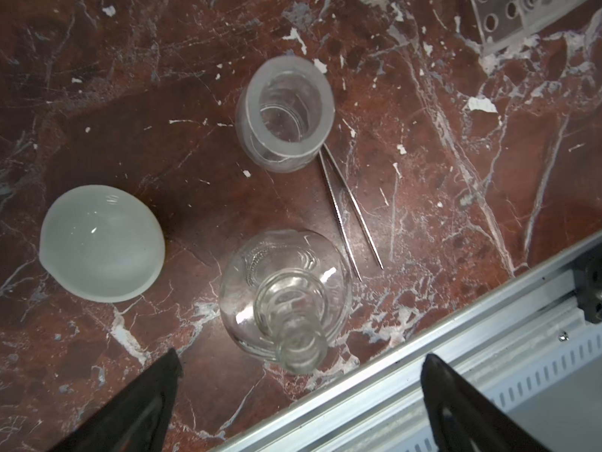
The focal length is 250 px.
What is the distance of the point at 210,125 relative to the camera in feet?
0.545

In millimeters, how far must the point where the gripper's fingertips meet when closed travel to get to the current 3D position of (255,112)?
93

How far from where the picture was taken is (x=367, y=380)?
0.227 meters

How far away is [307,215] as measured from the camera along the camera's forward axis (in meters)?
0.190

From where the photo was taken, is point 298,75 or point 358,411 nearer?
point 298,75

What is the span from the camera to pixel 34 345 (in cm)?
17.0

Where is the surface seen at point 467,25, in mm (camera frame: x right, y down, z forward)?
(122, -137, 186)

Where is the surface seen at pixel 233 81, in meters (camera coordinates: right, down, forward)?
(-0.044, -0.088, 0.164)

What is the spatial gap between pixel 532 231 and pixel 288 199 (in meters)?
0.226

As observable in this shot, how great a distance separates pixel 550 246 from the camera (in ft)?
0.786

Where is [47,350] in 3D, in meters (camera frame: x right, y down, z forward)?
(-0.175, 0.080, 0.172)

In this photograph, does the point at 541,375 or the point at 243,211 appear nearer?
the point at 243,211

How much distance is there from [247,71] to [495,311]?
287mm

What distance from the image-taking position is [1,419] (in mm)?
175

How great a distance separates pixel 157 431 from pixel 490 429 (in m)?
0.097

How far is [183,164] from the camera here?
16.7 centimetres

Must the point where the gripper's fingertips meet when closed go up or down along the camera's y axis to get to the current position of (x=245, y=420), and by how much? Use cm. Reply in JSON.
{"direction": "down", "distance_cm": 10.1}

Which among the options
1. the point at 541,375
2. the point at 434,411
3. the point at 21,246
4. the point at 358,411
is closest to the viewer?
the point at 434,411

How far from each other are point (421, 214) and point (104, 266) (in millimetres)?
229

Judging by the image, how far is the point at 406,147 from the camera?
19.5 centimetres

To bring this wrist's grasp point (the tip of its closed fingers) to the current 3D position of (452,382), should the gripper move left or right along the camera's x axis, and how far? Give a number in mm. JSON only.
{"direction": "right", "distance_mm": 48}

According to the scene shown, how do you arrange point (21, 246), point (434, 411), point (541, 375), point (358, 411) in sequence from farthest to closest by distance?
point (541, 375) → point (358, 411) → point (21, 246) → point (434, 411)

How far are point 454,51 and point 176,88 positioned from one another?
0.198m

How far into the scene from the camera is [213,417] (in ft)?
0.674

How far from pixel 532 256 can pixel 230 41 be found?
304mm

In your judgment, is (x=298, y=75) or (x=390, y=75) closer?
(x=298, y=75)

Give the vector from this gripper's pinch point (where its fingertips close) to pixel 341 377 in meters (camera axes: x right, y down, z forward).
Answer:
(0.037, 0.073, 0.128)
